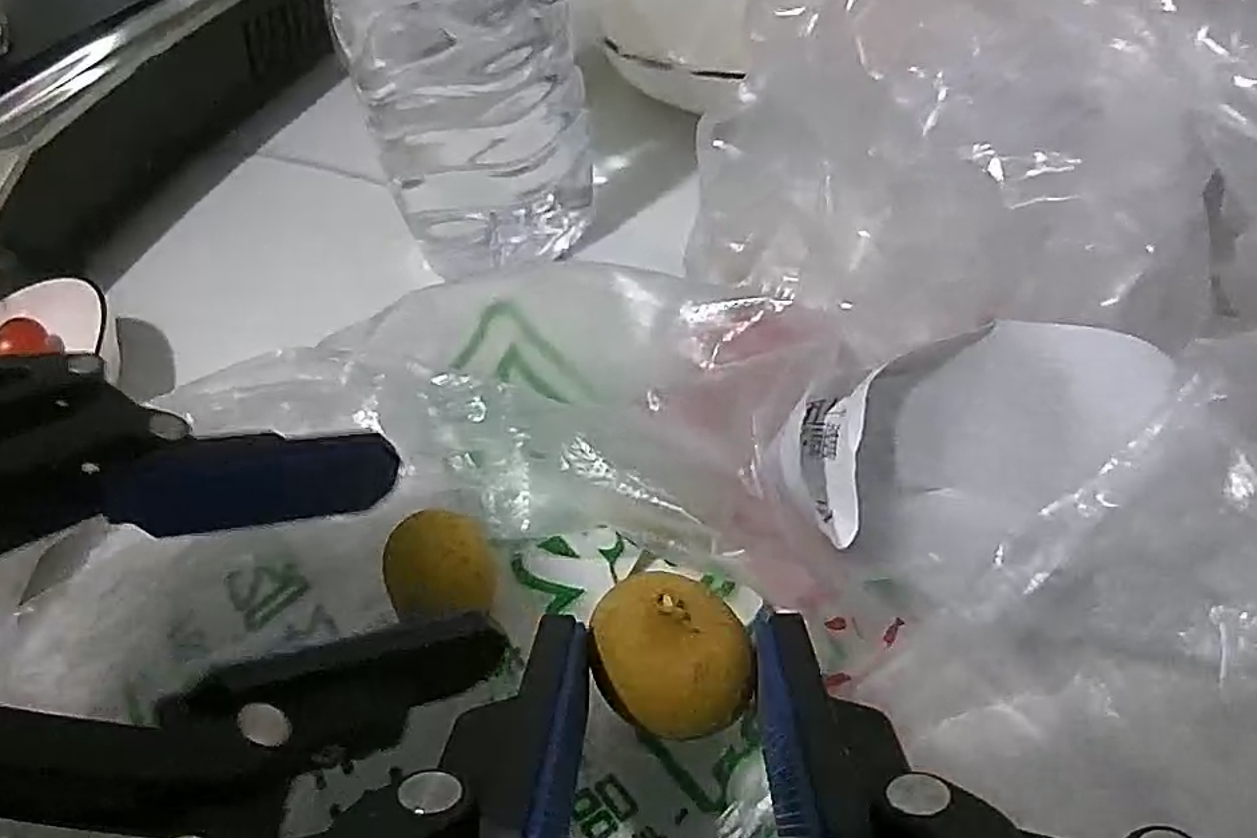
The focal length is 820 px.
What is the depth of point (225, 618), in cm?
17.6
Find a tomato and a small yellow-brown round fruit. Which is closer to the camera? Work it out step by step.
Tomato: pixel (23, 334), depth ~ 24.6 cm
Small yellow-brown round fruit: pixel (668, 647), depth ~ 11.4 cm
Depths: 11.4 < 24.6
Answer: small yellow-brown round fruit
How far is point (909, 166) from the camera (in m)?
0.122
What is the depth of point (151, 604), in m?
0.181
